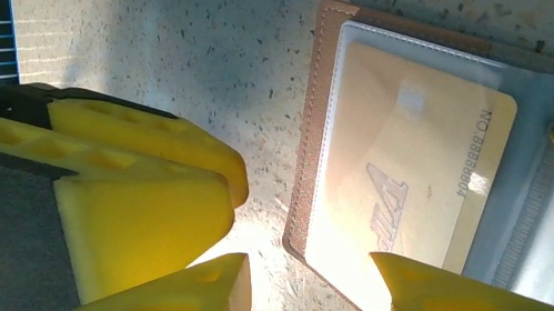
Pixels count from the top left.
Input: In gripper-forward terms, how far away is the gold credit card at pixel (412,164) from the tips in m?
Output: roughly 0.036 m
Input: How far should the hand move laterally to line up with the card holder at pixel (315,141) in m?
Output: right 0.003 m
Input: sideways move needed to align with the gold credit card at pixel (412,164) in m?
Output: right 0.030 m
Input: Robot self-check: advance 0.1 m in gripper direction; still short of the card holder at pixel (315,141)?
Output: no
